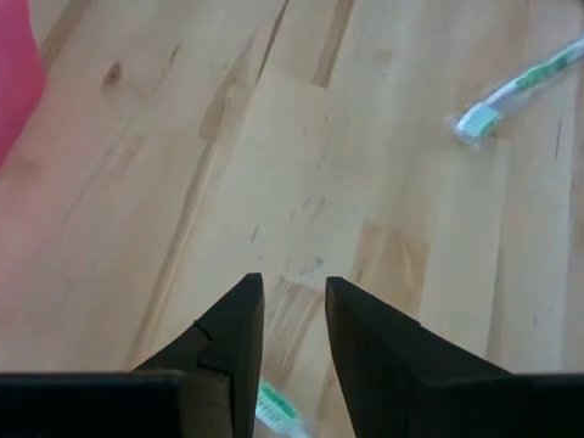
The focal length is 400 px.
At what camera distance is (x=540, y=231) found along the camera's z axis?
26.4cm

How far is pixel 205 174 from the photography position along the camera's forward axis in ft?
0.74

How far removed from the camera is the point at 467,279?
0.24 meters

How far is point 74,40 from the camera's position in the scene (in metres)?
0.23

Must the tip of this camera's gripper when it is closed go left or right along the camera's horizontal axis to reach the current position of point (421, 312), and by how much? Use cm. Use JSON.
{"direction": "right", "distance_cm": 7.2}

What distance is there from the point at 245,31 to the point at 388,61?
100mm

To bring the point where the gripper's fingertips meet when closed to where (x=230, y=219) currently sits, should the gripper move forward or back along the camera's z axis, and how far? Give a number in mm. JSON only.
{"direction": "forward", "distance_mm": 111}

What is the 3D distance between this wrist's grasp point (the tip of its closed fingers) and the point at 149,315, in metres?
0.12

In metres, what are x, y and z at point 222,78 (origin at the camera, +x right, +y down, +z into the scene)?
(-0.044, -0.089, 0.246)

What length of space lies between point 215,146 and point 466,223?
0.529 ft

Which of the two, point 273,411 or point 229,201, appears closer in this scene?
point 273,411

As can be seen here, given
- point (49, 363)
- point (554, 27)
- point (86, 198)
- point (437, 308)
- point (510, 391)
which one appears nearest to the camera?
point (510, 391)

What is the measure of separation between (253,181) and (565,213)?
20.6 centimetres

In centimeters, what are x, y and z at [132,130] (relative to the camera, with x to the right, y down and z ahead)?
(-9.4, -5.2, 22.3)

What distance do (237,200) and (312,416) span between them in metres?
0.12

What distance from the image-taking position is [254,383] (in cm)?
8.6

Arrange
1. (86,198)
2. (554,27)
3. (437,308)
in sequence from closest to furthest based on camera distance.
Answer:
(86,198), (437,308), (554,27)

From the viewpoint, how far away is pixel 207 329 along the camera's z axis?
0.07 m

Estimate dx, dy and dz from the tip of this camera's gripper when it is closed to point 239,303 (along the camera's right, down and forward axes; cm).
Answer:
(-1.2, -0.2, -2.5)

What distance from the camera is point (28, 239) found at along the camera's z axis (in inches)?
7.63

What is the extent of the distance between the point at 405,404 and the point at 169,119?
8.26 inches

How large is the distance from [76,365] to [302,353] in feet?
0.37

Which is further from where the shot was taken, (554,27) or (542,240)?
(554,27)

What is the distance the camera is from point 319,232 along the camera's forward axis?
230 millimetres

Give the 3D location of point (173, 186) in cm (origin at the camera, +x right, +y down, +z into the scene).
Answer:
(-6.8, -1.8, 21.9)

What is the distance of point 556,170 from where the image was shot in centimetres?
28.0

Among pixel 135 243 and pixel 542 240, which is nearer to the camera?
pixel 135 243
